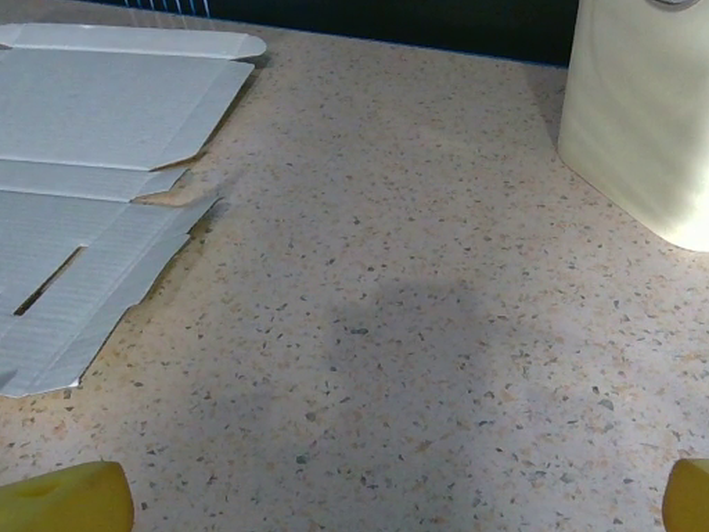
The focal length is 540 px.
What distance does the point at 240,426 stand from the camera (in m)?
0.204

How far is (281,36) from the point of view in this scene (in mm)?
480

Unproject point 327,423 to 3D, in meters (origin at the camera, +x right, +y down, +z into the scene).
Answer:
(-0.010, 0.059, 0.200)

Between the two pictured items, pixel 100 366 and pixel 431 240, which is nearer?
pixel 100 366

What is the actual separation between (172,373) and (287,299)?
0.190 feet

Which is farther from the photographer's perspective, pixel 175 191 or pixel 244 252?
pixel 175 191

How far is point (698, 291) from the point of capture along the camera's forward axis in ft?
0.756

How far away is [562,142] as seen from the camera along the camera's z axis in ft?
1.000

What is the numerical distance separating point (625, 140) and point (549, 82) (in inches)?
5.68

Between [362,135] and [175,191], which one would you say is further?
[362,135]

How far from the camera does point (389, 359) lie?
8.63 inches

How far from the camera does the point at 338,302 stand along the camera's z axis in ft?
0.805

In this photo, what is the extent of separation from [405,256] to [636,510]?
14.4 centimetres

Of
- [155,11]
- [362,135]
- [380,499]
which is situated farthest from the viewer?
[155,11]

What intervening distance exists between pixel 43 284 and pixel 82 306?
0.031 m

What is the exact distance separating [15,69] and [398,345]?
397mm

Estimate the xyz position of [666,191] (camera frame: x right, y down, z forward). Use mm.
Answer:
(146, -35, 246)

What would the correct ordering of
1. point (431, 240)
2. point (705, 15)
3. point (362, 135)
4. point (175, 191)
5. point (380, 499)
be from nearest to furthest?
1. point (380, 499)
2. point (705, 15)
3. point (431, 240)
4. point (175, 191)
5. point (362, 135)

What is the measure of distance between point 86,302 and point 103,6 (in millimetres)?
441

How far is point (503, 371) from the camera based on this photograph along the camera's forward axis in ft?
0.688

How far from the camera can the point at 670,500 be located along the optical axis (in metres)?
0.087

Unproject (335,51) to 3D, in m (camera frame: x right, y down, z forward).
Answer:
(-0.015, -0.173, 0.448)

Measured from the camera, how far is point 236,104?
39.5cm
